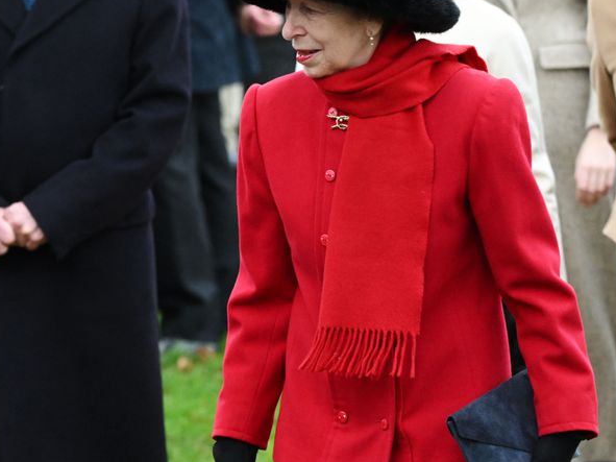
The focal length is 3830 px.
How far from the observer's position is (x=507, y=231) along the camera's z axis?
281 inches

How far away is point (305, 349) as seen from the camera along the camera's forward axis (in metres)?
7.41

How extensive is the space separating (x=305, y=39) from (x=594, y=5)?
11.5 ft

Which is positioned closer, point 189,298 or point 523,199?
point 523,199

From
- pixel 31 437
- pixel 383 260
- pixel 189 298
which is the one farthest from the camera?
pixel 189 298

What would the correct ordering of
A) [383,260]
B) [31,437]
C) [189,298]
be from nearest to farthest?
[383,260] < [31,437] < [189,298]

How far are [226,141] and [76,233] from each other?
8794 mm

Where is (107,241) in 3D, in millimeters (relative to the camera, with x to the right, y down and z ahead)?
(-539, 28, 10315)

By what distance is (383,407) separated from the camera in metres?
7.28

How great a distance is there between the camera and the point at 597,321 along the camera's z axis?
39.3 ft

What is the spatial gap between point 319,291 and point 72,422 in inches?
116

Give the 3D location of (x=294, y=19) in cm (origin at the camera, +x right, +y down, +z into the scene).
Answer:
(-3, -41, 734)

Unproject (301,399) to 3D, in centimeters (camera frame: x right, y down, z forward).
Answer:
(-1, 33, 747)

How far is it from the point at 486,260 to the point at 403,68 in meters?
0.43

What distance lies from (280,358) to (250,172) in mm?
380

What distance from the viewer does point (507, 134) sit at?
717 centimetres

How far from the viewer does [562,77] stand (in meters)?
11.8

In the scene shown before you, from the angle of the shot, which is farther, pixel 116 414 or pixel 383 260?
pixel 116 414

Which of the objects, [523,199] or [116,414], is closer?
[523,199]

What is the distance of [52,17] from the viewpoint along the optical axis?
10.1 m

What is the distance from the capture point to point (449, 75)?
288 inches

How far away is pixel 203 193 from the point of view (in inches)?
730

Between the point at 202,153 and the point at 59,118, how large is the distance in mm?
8040
